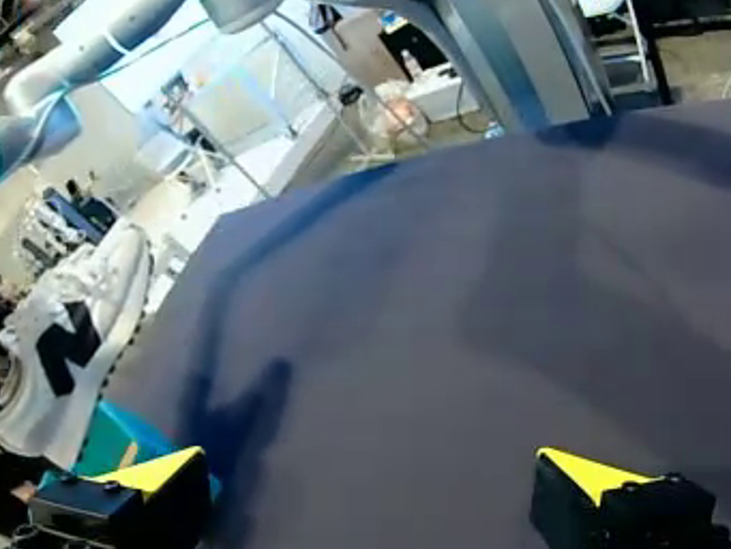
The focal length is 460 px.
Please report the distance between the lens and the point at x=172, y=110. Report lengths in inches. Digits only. 144.6
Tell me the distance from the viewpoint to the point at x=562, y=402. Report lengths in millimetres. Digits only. 378
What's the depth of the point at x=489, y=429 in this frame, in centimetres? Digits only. 40.6
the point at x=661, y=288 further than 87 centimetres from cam no
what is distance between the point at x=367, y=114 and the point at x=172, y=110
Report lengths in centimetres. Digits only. 206.8
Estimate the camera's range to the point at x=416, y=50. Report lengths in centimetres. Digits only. 256.5
